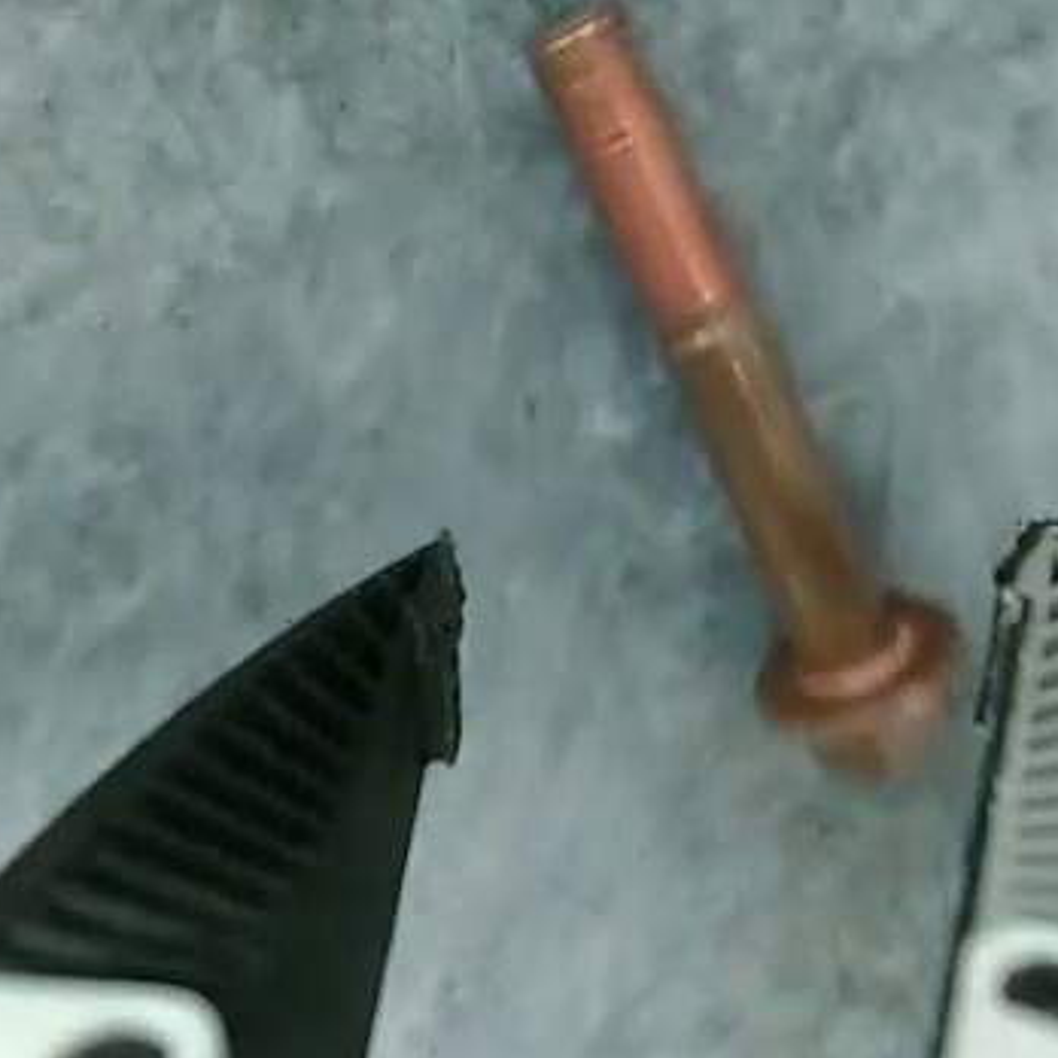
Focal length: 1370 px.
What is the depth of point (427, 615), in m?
0.121
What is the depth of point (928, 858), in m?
0.153
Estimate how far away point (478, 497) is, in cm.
14.2
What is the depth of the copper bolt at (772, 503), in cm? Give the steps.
True size ≈ 7.7 cm
Edges: (533, 56), (906, 753)
Size in pixels = √((906 − 533)² + (753 − 56)²) = 791 px
Depth = focal length × true size ÷ size in pixels = 1370 × 7.7 ÷ 791 = 13.3 cm
